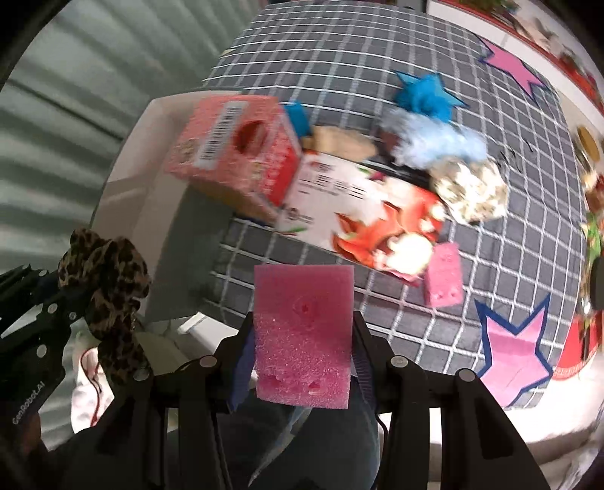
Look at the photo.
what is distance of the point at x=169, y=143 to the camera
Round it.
Approximately 0.33 m.

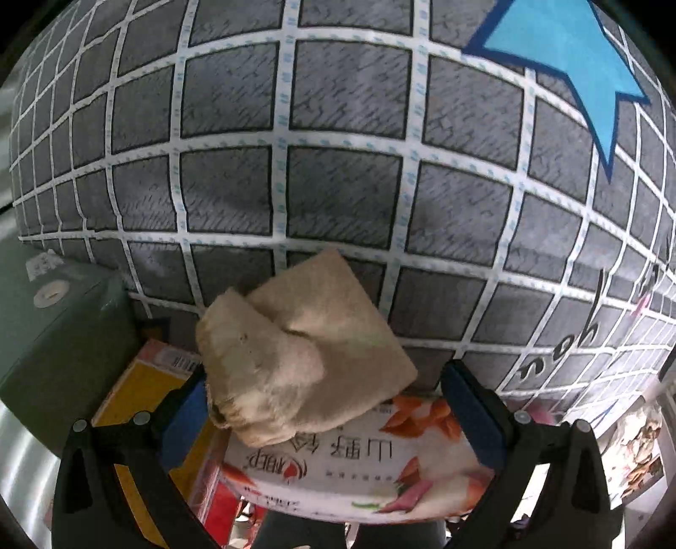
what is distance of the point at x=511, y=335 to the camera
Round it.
Approximately 0.19 m.

